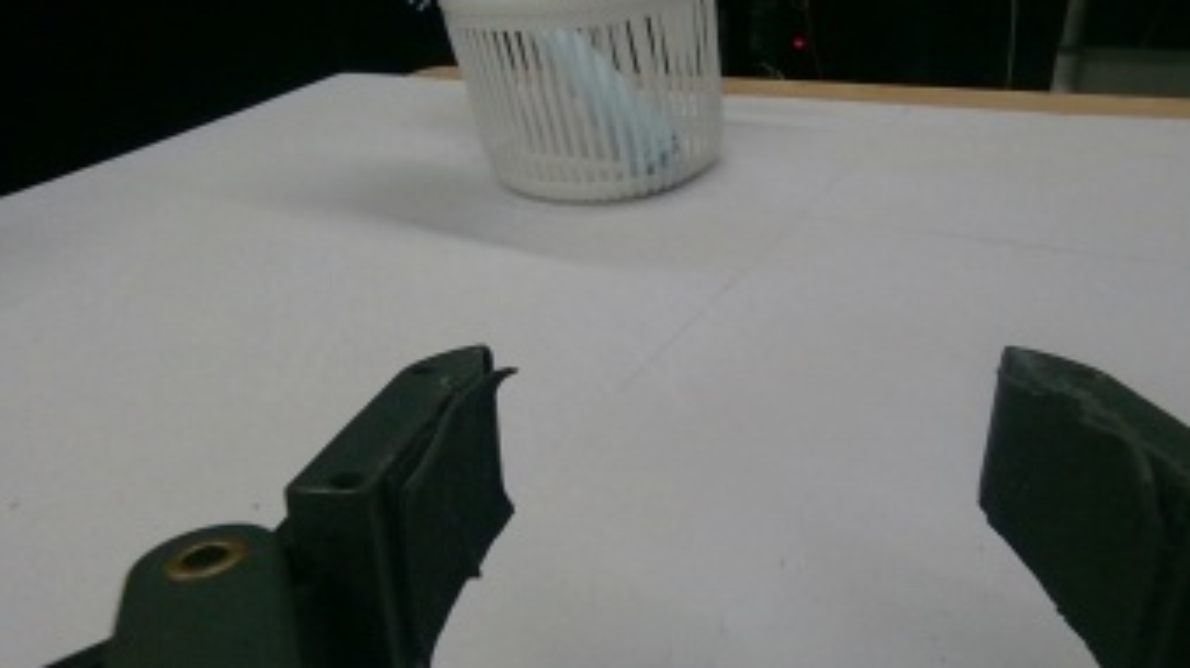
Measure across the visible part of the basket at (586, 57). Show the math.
Real span ~ 11.9 cm
Edges: (466, 89), (717, 71)
Apparent span = sqrt((717 - 466)**2 + (89 - 71)**2) = 252 px
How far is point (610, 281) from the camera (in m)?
0.296
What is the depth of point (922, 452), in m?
0.201
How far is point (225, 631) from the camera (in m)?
0.058
